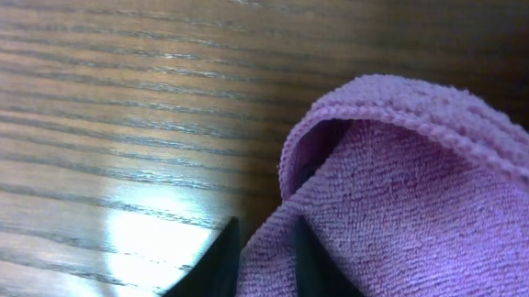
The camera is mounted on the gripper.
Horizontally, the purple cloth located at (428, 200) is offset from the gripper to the right.
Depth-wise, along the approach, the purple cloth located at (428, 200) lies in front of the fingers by 0.6 centimetres.
